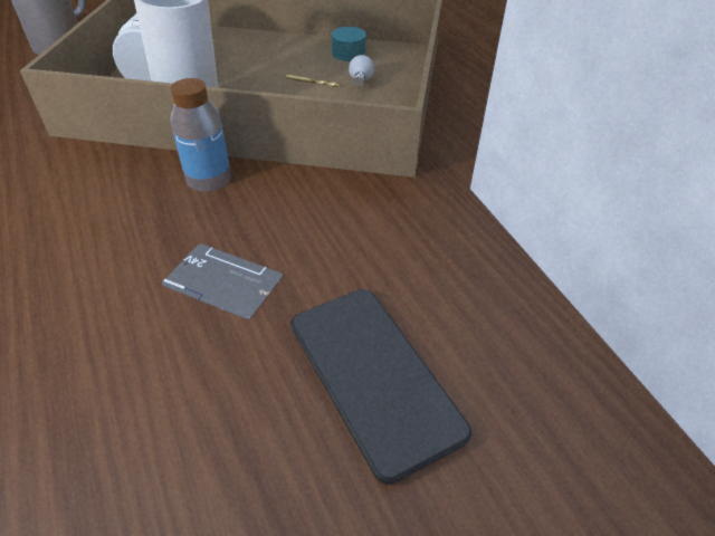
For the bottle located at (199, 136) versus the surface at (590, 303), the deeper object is the bottle located at (199, 136).
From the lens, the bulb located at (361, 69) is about 26.2 in away.
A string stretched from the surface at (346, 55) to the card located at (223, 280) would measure 15.6 in.
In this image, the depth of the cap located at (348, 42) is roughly 28.0 in.
